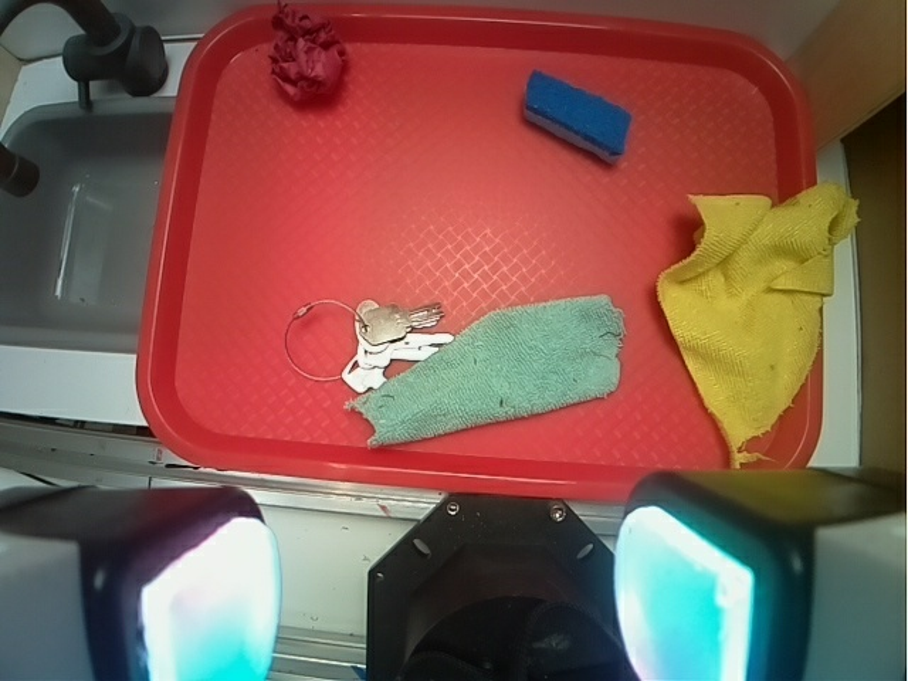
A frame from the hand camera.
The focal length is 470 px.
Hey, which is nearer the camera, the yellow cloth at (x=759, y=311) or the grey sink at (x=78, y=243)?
The yellow cloth.

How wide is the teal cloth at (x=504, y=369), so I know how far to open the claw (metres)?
0.061 metres.

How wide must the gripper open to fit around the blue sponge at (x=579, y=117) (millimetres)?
33 millimetres.

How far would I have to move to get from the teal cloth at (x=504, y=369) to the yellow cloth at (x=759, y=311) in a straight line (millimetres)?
154 millimetres.

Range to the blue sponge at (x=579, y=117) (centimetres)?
28.4 centimetres.

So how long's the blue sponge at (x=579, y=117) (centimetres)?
7.0 centimetres.

